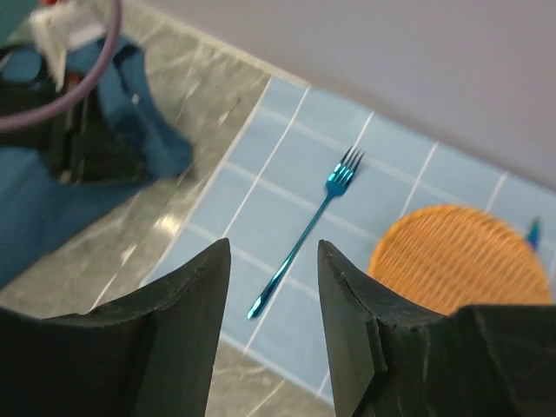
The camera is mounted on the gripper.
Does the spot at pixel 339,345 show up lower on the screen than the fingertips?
Yes.
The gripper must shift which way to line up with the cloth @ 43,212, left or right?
Left.
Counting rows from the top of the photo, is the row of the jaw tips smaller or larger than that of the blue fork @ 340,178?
Larger.
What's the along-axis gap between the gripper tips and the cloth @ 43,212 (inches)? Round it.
6 inches.
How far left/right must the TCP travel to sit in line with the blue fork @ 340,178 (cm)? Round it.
7 centimeters to the right.
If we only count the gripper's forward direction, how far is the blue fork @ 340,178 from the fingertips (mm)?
192 millimeters.
